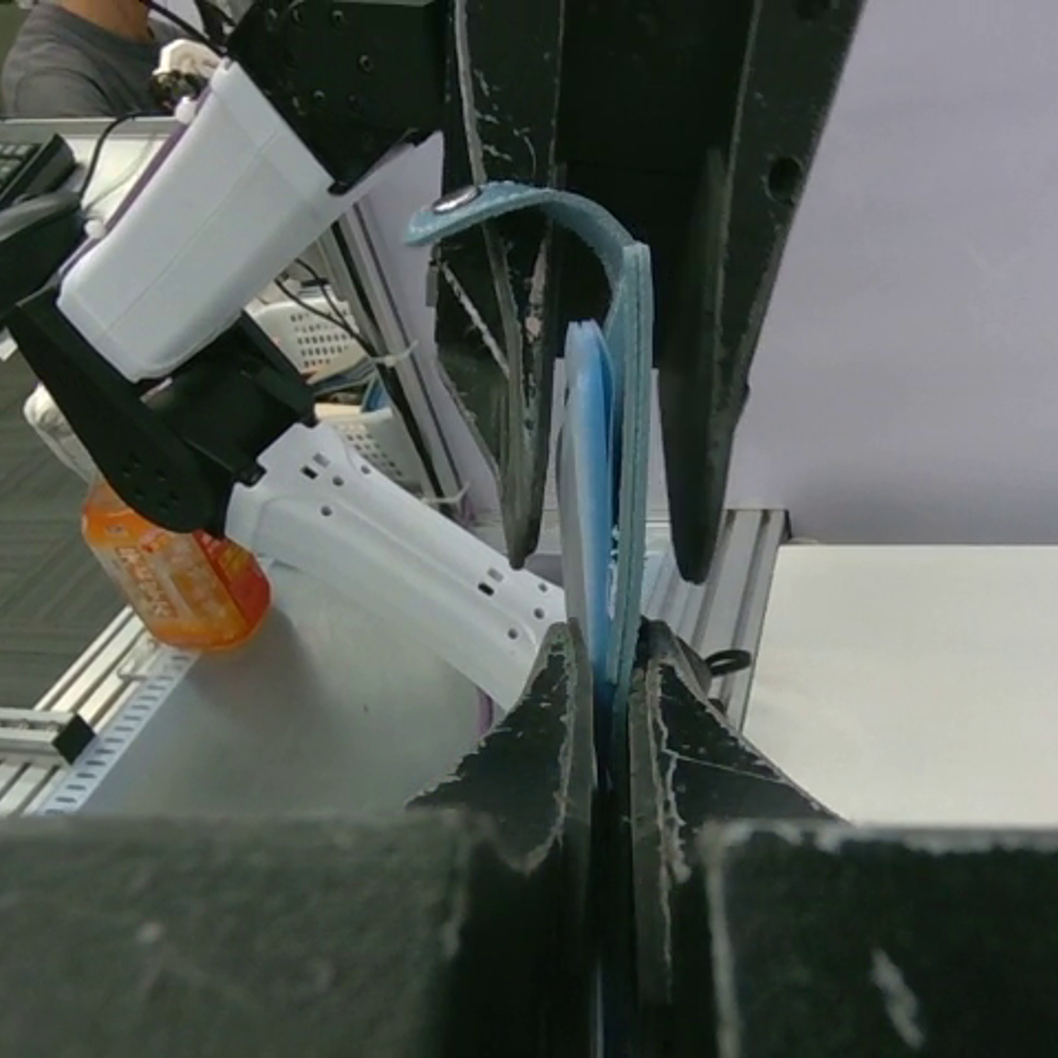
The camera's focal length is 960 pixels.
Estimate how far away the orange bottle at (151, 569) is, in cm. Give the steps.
Physical size ≈ 14.6 cm
Edges: (84, 537), (258, 622)
Size in the image = √((258 − 84)² + (622 − 537)²) = 194 px
Distance from the camera = focal length × physical size / size in the image = 960 × 14.6 / 194 = 72.2 cm
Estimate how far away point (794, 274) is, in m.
0.67
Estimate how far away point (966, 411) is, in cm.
69.5
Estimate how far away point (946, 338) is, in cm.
66.5
